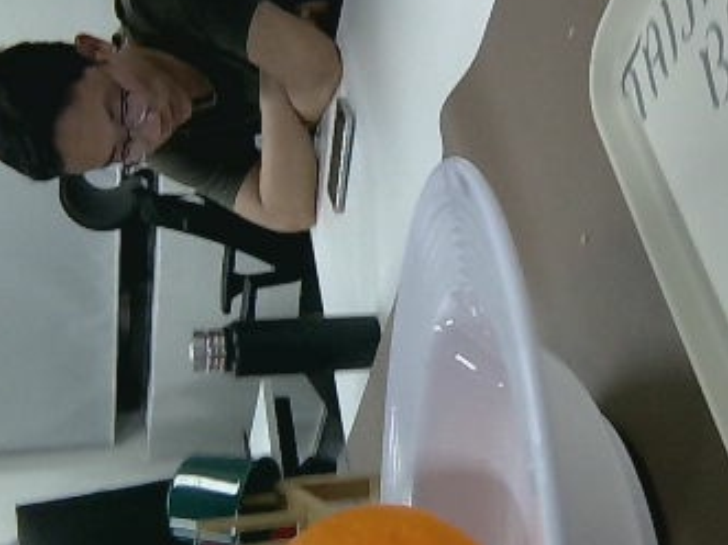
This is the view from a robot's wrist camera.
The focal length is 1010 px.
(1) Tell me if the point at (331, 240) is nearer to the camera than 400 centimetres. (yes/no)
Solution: Yes.
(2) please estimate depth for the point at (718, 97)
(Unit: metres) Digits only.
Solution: 0.387
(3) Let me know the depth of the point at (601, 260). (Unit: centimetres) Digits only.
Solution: 49.0
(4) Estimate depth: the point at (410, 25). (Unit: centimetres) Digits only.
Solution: 106.0
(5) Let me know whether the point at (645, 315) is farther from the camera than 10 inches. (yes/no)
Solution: Yes.
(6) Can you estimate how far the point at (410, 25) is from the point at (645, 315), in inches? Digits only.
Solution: 26.7
